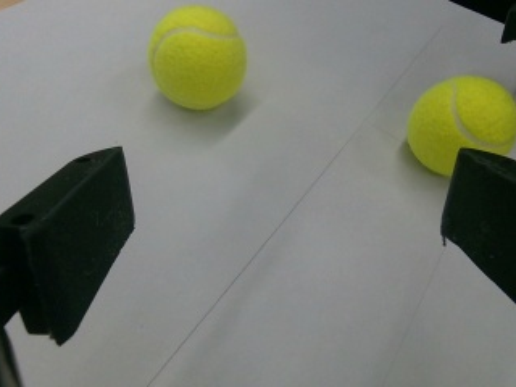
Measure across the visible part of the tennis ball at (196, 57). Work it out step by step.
Actual size: about 6.2 cm
Edge pixels: (149, 57), (245, 57)
Size in pixels = 245 - 149 = 96 px
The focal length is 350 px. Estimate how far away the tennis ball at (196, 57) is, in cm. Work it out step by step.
Depth = focal length * actual size / size in pixels = 350 * 6.2 / 96 = 22.6 cm
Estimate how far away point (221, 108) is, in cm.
26.6
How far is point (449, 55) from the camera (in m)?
0.343
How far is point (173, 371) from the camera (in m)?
0.167
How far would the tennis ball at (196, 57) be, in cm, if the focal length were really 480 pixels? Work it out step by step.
Depth = focal length * actual size / size in pixels = 480 * 6.2 / 96 = 31.0 cm
